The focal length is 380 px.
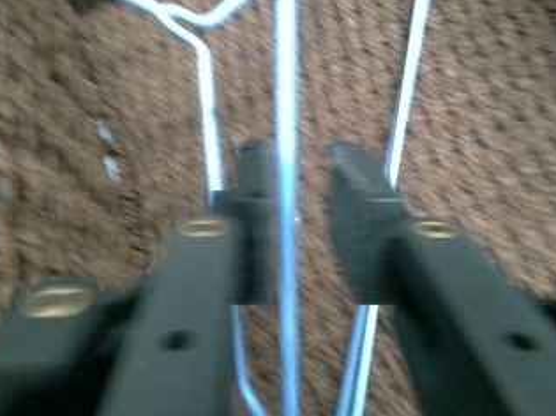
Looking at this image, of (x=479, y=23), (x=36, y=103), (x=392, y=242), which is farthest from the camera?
(x=479, y=23)

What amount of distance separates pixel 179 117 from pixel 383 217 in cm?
14.8

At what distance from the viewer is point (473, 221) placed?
178 mm

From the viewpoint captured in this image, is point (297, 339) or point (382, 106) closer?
point (297, 339)

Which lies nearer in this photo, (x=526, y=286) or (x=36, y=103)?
(x=36, y=103)

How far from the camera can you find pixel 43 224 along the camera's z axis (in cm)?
10.3

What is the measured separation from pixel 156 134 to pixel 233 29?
2.96 inches

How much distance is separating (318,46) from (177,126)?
0.087 m

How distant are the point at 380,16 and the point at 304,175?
0.102 meters

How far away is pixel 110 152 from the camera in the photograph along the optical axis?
0.631 ft

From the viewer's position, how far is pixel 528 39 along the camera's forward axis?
202mm

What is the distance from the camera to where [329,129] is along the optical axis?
7.64 inches

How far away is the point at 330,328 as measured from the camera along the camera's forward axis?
0.550 ft

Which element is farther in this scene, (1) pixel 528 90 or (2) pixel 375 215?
(1) pixel 528 90

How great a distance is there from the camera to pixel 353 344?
0.543ft

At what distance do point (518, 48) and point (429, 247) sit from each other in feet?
0.621

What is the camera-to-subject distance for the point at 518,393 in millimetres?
43

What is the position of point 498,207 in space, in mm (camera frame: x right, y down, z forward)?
(103, 0, 179)

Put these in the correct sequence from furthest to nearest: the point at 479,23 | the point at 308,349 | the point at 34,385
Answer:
the point at 479,23 > the point at 308,349 > the point at 34,385

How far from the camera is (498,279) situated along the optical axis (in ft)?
0.199

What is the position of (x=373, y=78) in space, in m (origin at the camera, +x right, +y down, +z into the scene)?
(0.050, -0.068, 0.201)

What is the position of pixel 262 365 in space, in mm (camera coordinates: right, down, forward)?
(-7, 68, 164)
